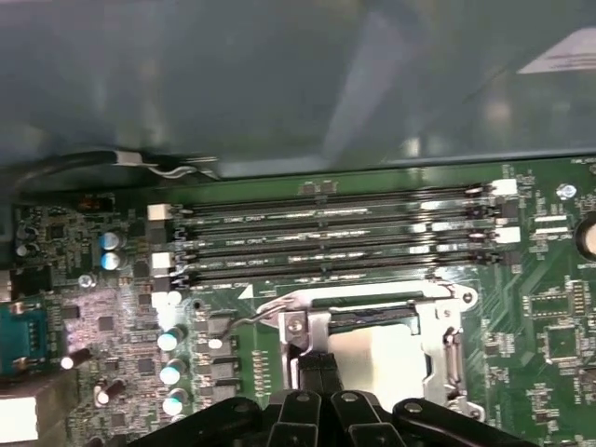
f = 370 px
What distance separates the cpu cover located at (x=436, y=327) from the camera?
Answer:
167 millimetres
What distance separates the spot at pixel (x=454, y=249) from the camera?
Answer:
172 millimetres
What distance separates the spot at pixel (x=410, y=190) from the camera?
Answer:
172 millimetres
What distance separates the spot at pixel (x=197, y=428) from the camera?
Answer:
90 millimetres
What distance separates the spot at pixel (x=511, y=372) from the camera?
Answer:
174 millimetres
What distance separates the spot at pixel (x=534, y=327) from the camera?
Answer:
175 millimetres
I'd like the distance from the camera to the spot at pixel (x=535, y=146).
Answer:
157 millimetres
